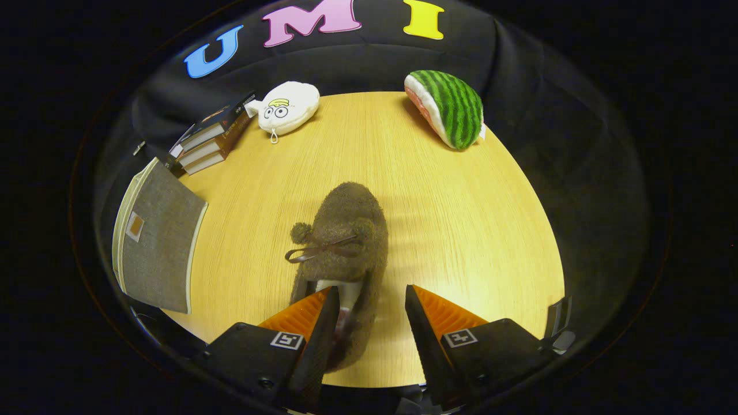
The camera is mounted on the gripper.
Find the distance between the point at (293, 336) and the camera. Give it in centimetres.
6.5 cm
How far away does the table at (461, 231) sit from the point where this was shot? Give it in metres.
0.240 m
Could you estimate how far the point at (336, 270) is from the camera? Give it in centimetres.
14.7 cm
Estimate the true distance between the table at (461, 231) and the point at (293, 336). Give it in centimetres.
23.8 cm
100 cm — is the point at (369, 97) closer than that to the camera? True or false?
true
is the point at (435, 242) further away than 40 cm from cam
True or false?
false
